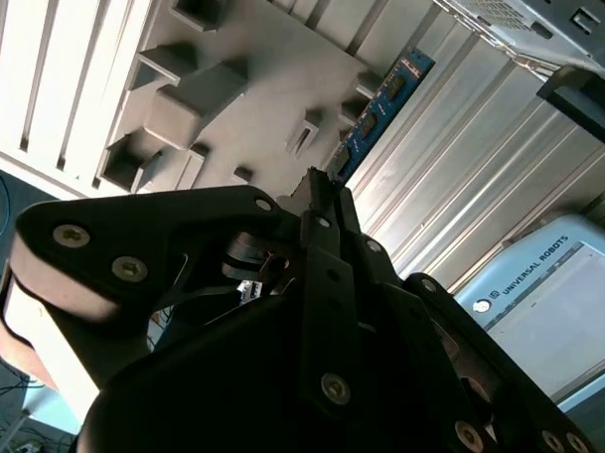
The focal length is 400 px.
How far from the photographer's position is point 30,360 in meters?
0.085

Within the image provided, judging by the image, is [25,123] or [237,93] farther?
[25,123]

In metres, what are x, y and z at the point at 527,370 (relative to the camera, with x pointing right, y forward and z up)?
(0.266, 0.466, -0.170)

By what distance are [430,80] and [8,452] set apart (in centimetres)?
307.7

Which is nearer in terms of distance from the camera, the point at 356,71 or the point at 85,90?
the point at 356,71

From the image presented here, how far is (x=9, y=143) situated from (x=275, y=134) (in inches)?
11.12

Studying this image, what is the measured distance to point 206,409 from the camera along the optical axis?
0.198 ft

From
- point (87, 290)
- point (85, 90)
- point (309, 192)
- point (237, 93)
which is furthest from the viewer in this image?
point (85, 90)

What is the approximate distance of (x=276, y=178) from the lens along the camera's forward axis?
0.387m

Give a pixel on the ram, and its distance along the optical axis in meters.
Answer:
(382, 110), 0.151 meters

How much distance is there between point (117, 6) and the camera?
0.324 metres

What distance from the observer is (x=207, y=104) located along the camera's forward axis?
0.238m

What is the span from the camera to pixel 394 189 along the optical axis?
388mm

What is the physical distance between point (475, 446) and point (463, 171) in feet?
1.123

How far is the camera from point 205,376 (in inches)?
2.57

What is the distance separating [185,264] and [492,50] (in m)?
0.324

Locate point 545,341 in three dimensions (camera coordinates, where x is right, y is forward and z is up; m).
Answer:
(0.274, 0.443, -0.129)

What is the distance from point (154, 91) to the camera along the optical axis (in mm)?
352
